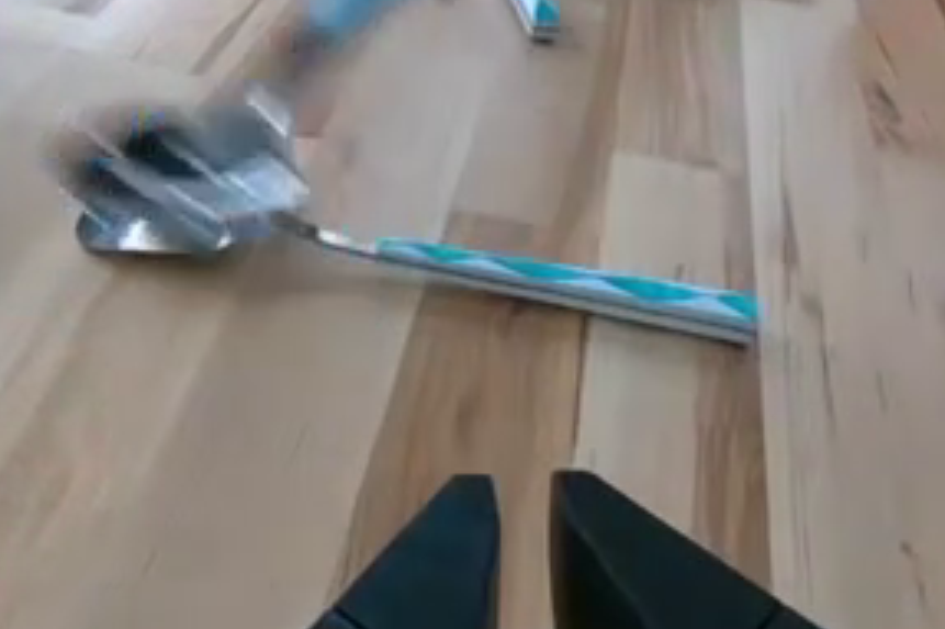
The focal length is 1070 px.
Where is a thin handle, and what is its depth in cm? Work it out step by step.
Pixel: (660, 301)
Edge pixels: (373, 245), (754, 321)
Span in pixels = √((754 − 373)² + (321 − 245)²) = 389 px
Actual span ≈ 9.9 cm
Depth = focal length × actual span / span in pixels = 1070 × 9.9 / 389 = 27.2 cm
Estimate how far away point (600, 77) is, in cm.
37.3
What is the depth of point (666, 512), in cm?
23.0
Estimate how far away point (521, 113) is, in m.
0.347
